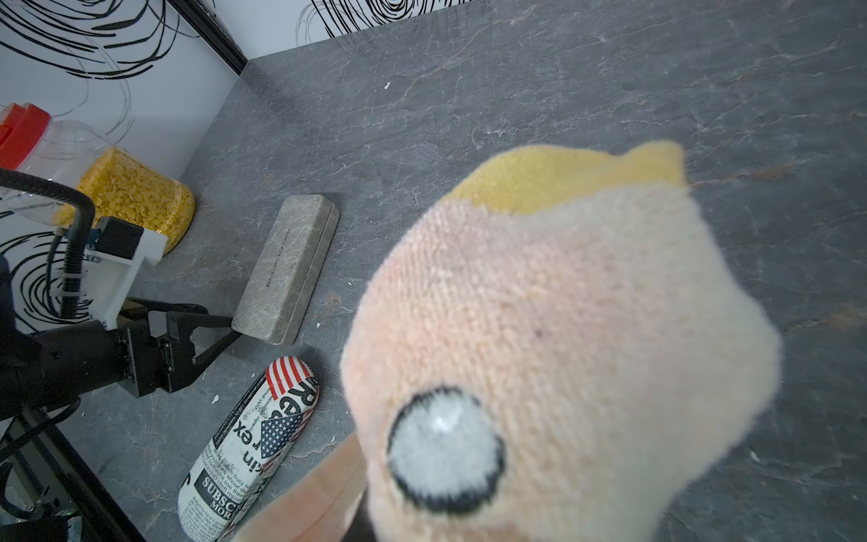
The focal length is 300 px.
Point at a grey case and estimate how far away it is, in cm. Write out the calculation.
Location: (272, 307)
Endpoints: (260, 338), (316, 194)
Size in the image = √((316 − 260)² + (338 − 194)²) = 155 px
True size ≈ 16.2 cm
Distance from the camera = focal length × true size ÷ size in the image = 300 × 16.2 ÷ 155 = 31.4 cm
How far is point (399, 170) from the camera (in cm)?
36.3
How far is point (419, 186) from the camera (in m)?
0.342
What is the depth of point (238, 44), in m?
0.676
